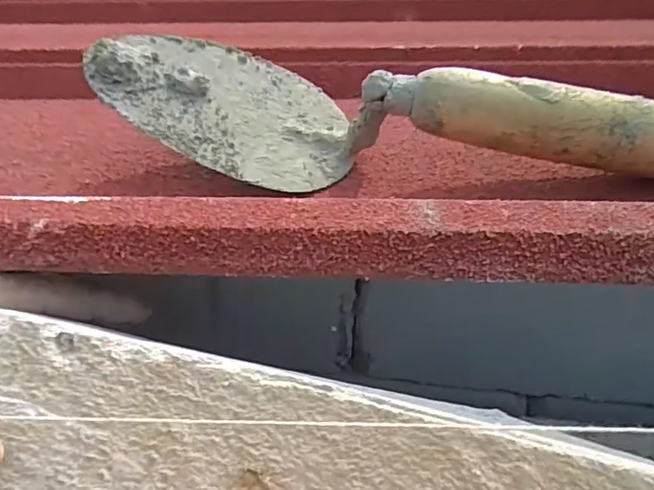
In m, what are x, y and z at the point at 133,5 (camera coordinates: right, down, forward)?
(-0.229, -0.284, 0.653)

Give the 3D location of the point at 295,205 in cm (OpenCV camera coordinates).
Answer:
(-1.1, -1.4, 18.7)

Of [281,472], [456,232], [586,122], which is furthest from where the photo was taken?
[586,122]

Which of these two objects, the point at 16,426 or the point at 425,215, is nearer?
the point at 16,426

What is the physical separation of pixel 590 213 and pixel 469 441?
0.277ft

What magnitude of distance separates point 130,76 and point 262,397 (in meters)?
0.175

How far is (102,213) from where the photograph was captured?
7.32 inches

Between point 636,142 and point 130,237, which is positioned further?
point 636,142

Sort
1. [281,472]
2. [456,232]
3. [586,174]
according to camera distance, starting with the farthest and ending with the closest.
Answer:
[586,174]
[456,232]
[281,472]

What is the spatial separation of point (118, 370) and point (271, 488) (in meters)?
0.055

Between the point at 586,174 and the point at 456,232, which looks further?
the point at 586,174

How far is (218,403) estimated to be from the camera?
0.511ft

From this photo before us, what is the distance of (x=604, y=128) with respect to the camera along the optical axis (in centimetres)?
23.3

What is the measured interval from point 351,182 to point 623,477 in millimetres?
169

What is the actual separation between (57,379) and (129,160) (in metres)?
0.160

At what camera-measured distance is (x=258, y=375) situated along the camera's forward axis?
6.24 inches

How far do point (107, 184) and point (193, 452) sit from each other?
16.5 centimetres

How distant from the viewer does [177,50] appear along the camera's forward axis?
0.921 ft

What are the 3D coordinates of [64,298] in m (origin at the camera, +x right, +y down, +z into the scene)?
(-0.092, 0.019, 0.193)

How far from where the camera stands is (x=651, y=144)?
23.4 cm

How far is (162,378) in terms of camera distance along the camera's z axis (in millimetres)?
158

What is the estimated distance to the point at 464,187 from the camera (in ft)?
0.860

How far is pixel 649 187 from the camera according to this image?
10.00 inches
